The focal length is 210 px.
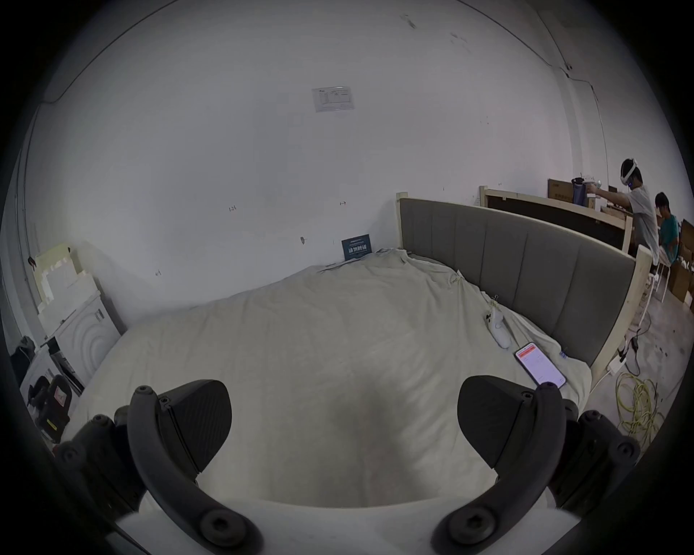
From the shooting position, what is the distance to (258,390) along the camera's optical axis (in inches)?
18.38

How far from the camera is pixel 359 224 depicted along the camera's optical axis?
1205 millimetres

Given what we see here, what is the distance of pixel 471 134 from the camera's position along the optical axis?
3.761 feet

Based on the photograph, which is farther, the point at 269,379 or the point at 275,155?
the point at 275,155

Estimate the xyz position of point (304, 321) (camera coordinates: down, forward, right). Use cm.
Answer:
(15.5, 72.1, -15.7)

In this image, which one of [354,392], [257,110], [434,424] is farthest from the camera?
[257,110]

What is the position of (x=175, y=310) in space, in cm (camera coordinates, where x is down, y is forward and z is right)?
(21.1, 100.5, -110.7)

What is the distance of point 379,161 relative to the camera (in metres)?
1.089

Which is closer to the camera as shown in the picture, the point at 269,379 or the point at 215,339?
the point at 269,379

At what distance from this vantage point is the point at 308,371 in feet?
1.683

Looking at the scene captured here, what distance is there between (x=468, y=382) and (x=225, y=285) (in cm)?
129.4

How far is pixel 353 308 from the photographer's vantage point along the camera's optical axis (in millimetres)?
731

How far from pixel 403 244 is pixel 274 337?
2.839ft

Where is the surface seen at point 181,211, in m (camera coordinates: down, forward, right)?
(-0.376, 0.869, -0.933)

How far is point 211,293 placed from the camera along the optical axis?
1.088 meters

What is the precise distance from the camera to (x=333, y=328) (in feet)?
2.155

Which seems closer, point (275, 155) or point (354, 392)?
point (354, 392)

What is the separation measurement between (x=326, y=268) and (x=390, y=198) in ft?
1.928

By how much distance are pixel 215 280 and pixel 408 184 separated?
1.333 meters

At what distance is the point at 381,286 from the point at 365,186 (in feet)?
2.128

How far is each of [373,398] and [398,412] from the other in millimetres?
67

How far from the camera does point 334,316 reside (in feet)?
2.334

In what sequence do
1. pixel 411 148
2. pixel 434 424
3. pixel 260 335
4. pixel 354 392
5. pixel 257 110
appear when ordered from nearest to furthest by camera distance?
pixel 434 424 → pixel 354 392 → pixel 260 335 → pixel 257 110 → pixel 411 148
